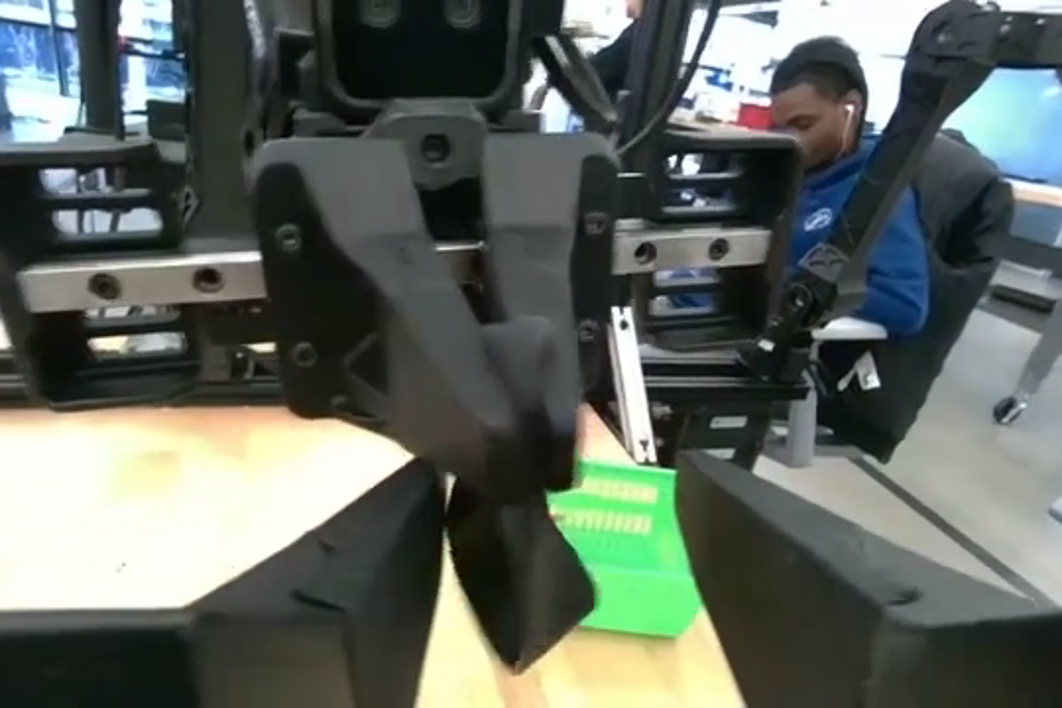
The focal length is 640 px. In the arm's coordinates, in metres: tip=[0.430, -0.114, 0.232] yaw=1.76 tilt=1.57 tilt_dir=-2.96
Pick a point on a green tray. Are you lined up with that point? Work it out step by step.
Green tray: at (614, 514)
Going straight down, the gripper lands at: (563, 471)
Offset right in the picture ≈ 0.093 m
Offset up in the picture ≈ 0.293 m (as if seen from straight overhead; perspective puts the point's pixel below the landing spot)
Picture right, in the arm's axes = (cos(yaw), sin(yaw)) = (cos(1.76), sin(1.76)) = (-0.188, 0.982)
Picture up, in the arm's axes = (-sin(yaw), cos(yaw)) = (-0.982, -0.188)
Move = offset right × picture right + offset up × picture up = 0.093 × (-0.188, 0.982) + 0.293 × (-0.982, -0.188) = (-0.305, 0.036) m
New position = tip + move = (0.430, -0.114) + (-0.305, 0.036) = (0.125, -0.078) m
Distance to move = √((-0.305)² + 0.036²) = 0.307 m
Lined up (within 0.02 m)? 0.307 ≥ 0.02, so no
